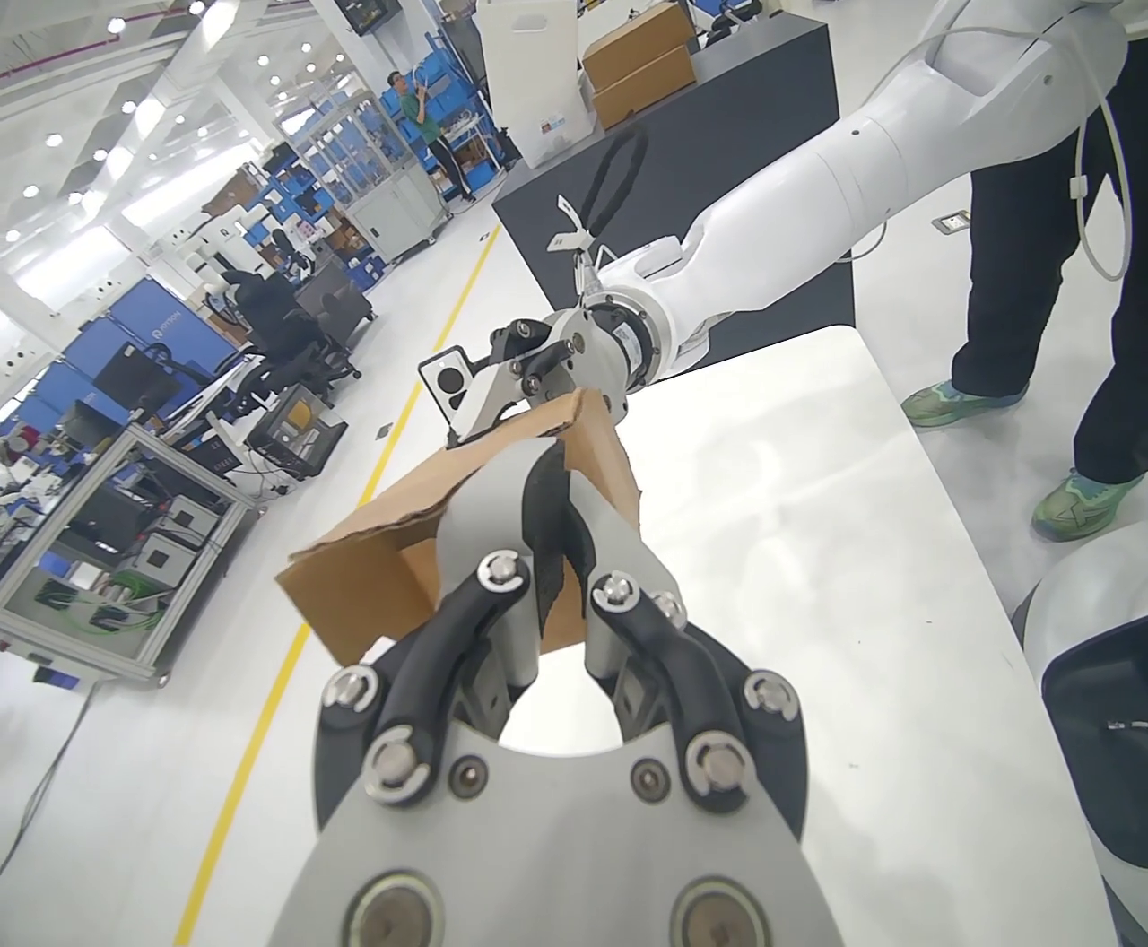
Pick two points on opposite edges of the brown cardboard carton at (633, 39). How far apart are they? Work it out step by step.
Physical span ≈ 8.4 cm
Endpoints: (625, 24), (647, 64)
Span in pixels = √((647 - 625)² + (64 - 24)²) = 46 px
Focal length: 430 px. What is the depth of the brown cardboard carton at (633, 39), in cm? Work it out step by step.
Depth = focal length · physical span / span in pixels = 430 · 8.4 / 46 = 78.5 cm
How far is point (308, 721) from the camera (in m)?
1.536
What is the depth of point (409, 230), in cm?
537.4
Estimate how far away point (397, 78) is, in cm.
515.0
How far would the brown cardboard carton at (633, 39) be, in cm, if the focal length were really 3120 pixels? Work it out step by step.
Depth = focal length · physical span / span in pixels = 3120 · 8.4 / 46 = 569.7 cm
